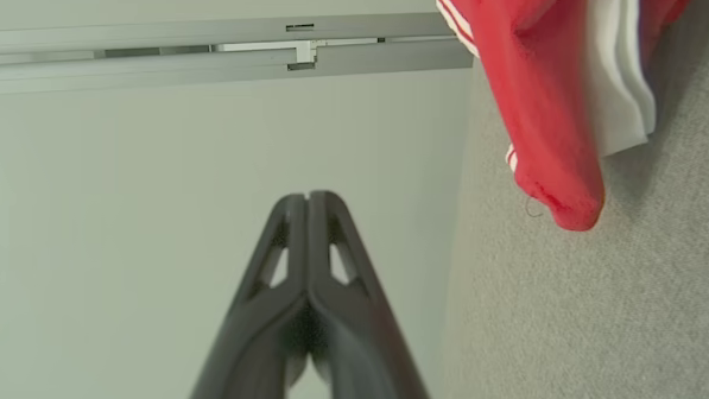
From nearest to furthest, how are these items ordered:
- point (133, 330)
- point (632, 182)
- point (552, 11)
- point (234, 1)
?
point (552, 11), point (632, 182), point (234, 1), point (133, 330)

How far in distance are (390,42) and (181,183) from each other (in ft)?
0.96

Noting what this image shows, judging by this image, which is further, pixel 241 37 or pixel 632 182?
pixel 241 37

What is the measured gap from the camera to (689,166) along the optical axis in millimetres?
199

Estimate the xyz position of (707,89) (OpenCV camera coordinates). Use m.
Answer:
(0.108, -0.034, 0.189)

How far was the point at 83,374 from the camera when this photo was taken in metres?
0.82

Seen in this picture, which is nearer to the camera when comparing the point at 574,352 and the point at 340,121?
the point at 574,352

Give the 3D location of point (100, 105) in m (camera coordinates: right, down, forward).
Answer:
(-0.281, -0.104, 0.621)

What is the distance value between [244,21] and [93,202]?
0.29m

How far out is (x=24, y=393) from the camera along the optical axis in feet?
2.73

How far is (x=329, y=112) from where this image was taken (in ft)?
2.17

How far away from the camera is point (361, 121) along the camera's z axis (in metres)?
0.67

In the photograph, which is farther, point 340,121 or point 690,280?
point 340,121

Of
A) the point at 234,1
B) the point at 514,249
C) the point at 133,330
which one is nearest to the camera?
the point at 514,249

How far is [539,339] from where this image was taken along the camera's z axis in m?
0.31

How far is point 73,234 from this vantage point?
0.70m

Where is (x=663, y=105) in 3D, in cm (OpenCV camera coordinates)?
(10.4, -3.2, 20.8)

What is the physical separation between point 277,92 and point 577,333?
44.4 cm

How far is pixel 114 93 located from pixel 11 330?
1.293 feet

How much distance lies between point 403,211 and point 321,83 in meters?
0.20

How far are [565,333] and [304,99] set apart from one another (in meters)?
0.43

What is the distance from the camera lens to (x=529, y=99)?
0.19 meters

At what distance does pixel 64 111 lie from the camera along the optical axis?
2.034 ft
